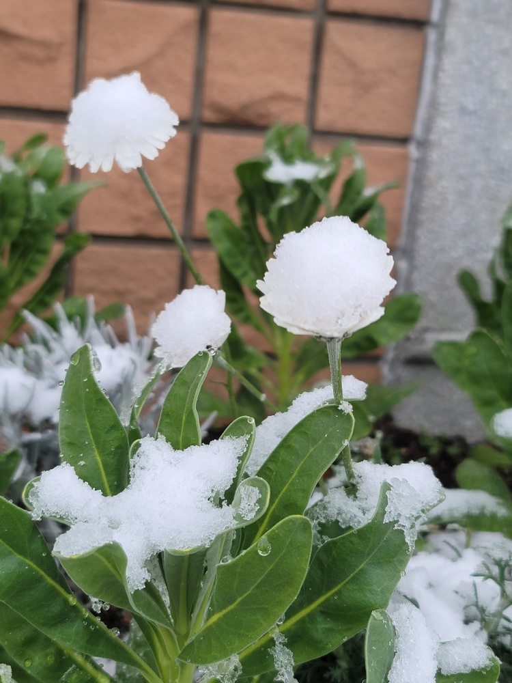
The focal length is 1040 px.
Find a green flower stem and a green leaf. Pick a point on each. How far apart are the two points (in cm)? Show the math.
Green flower stem: pixel (339, 396), depth ≈ 30.8 cm
Green leaf: pixel (338, 592), depth ≈ 31.6 cm
Offset across the image ≈ 6.0 cm
Depth offset = 31.6 - 30.8 = 0.8 cm
Distance = sqrt(offset across the image^2 + depth offset^2) = sqrt(6.0^2 + 0.8^2) = 6.1 cm
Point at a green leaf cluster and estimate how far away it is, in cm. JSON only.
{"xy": [261, 244], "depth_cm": 64.4}
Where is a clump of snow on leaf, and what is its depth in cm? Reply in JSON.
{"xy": [145, 502], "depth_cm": 31.2}
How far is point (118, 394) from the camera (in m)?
0.493
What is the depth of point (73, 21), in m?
0.685
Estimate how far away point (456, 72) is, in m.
0.712
